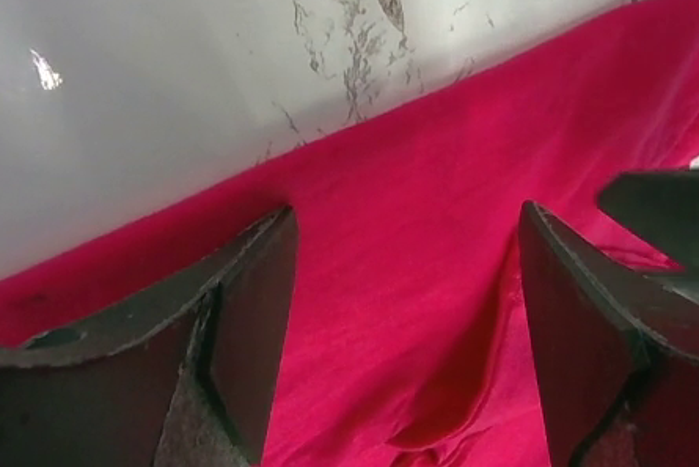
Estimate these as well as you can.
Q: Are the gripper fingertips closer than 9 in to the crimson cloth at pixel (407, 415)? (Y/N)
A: Y
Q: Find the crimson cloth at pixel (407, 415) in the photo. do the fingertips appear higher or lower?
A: higher
